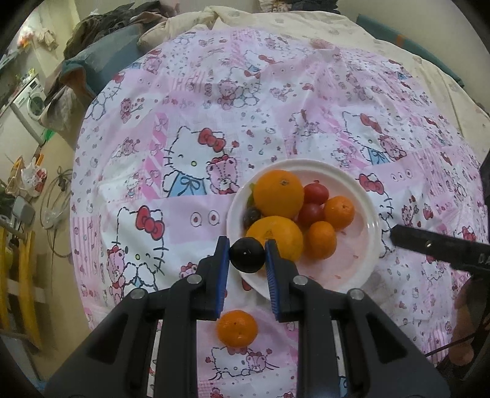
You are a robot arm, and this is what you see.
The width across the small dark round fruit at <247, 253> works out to 2.4 cm.
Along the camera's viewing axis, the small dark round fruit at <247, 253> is 11.3 cm out.
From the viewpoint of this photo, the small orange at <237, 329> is 14.8 cm away.
